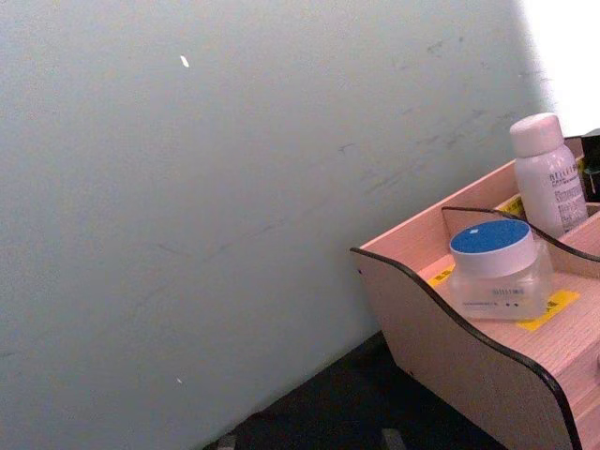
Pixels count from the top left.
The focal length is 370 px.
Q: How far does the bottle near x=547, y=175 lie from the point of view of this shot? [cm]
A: Somewhere near 39 cm.
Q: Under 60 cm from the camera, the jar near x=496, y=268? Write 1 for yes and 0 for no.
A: 1
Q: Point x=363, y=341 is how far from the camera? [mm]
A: It's roughly 541 mm from the lens.
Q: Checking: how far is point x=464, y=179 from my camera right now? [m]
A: 0.56 m or so.
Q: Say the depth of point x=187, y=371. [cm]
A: Around 45 cm.
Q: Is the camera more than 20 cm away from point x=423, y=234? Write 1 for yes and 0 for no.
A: 1
